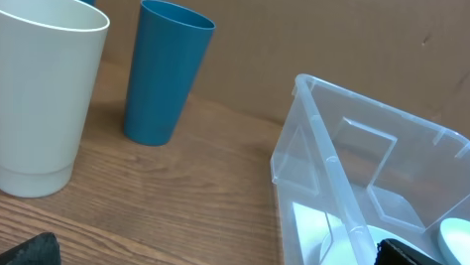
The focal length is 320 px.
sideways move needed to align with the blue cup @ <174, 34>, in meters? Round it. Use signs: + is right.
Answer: -0.05
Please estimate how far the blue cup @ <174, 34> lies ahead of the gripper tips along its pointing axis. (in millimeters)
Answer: 281
